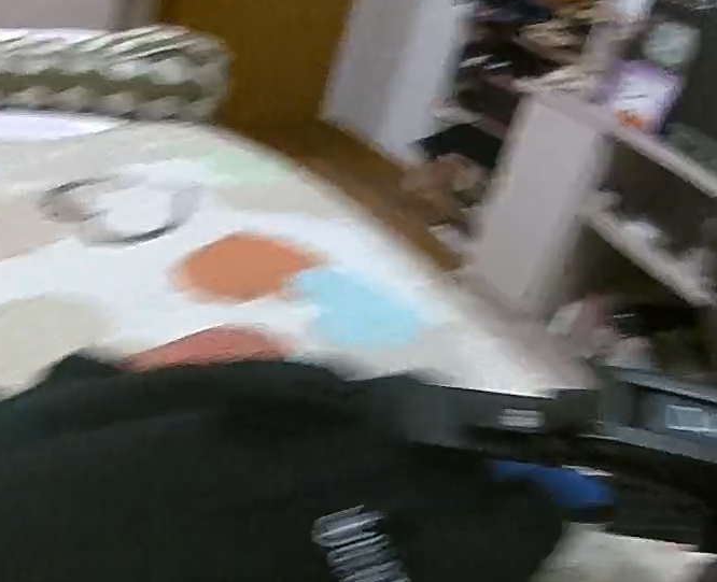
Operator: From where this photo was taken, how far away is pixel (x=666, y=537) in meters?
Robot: 0.23 m
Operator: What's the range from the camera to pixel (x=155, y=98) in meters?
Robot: 0.72 m
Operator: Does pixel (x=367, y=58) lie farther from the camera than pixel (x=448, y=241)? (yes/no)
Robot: yes
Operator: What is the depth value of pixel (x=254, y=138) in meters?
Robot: 3.08 m
